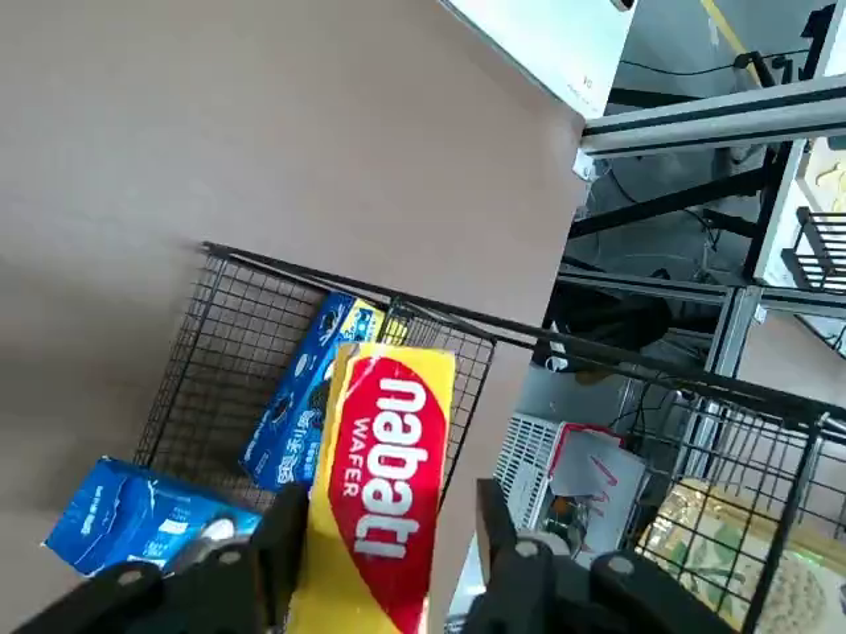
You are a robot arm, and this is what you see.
Where's the blue box at [130, 514] relative to the claw, left or right?
A) right B) left
B) left
In gripper-forward terms, how far away is the blue box at [130, 514] from the tips?
A) 24 cm B) 14 cm
B) 14 cm
